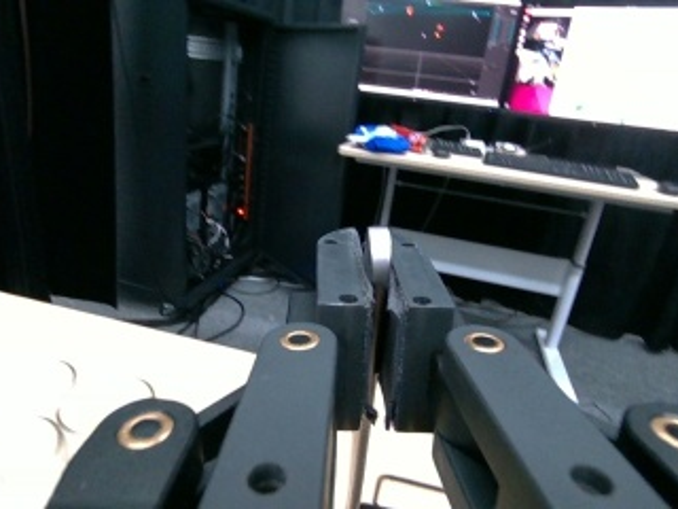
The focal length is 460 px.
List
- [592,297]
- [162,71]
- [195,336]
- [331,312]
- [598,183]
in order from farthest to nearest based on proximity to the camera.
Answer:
[592,297] → [195,336] → [162,71] → [598,183] → [331,312]

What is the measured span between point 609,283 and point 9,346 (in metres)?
2.03

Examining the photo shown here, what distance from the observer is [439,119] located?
1.85m

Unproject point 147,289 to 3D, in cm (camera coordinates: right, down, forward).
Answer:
(-72.2, 13.2, 170.6)

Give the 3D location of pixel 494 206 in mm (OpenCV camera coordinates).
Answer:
(617, -189, 1843)

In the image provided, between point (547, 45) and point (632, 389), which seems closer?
point (547, 45)

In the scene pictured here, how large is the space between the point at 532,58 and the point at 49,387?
5.470ft

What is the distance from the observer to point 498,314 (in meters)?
2.07

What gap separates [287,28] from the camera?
5.912ft

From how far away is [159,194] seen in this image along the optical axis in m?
1.56

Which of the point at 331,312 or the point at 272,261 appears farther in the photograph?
the point at 272,261

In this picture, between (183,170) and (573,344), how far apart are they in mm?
1659

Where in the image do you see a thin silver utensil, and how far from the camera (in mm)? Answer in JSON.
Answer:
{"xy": [378, 249], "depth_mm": 97}

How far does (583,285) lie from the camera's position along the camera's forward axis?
193.4 centimetres

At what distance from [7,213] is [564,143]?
1.93 metres

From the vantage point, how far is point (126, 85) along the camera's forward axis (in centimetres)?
136.3

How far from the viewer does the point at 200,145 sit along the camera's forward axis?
1.81 m

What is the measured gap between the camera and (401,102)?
6.091 ft
